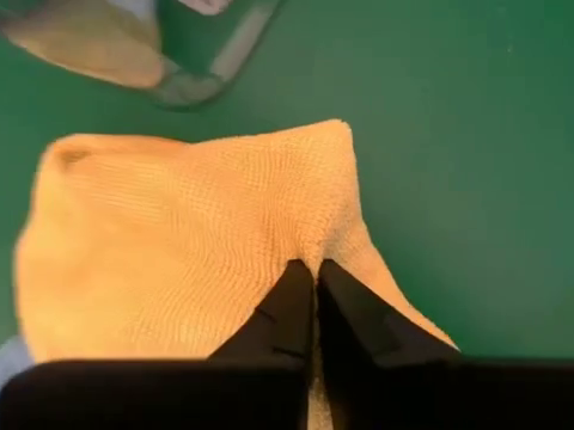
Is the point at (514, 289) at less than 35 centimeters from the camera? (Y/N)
Y
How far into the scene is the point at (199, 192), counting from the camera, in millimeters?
It's about 124 millimeters away.
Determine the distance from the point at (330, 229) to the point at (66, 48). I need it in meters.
The distance is about 0.148 meters.
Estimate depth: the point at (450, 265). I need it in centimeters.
The camera is 16.4 centimeters from the point at (450, 265).
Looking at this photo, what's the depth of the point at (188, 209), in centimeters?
I'd estimate 12.4 centimeters.
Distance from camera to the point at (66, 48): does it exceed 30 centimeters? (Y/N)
N
